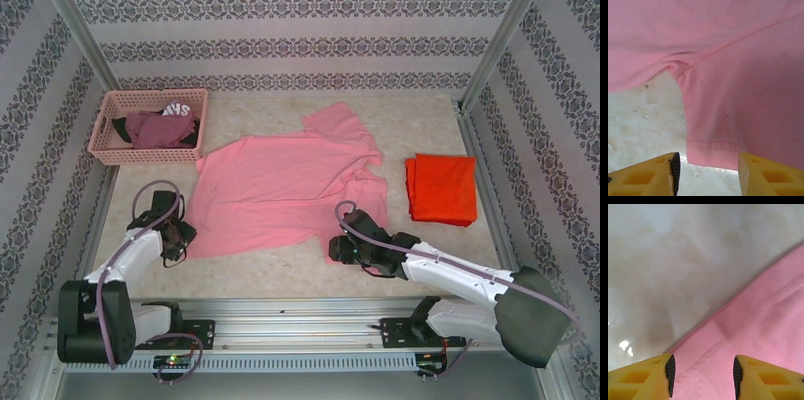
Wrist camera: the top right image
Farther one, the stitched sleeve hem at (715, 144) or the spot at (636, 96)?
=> The spot at (636, 96).
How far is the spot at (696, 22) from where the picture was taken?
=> About 0.150 meters.
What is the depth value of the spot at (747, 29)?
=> About 0.133 meters.
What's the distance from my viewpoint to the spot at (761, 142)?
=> About 0.128 meters.
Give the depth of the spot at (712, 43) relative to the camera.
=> About 0.144 meters.
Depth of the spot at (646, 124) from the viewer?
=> About 0.167 meters.
